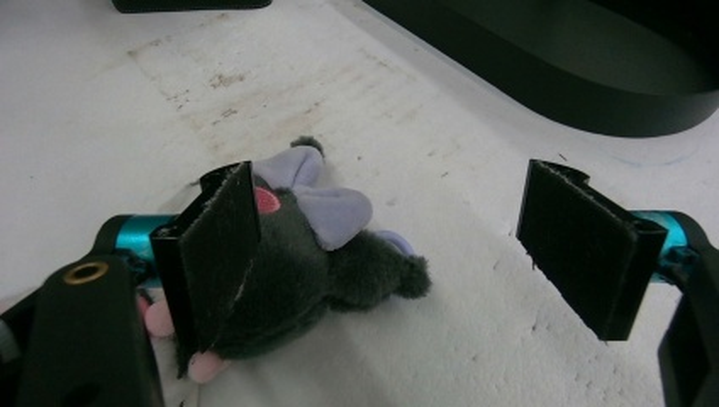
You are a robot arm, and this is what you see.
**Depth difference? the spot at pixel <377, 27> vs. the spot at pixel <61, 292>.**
200 millimeters

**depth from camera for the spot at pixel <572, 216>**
85 millimeters

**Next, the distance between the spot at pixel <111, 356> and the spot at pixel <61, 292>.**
20 millimeters

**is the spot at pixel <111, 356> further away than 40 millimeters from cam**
yes

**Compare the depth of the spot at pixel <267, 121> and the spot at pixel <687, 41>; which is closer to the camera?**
the spot at pixel <267, 121>

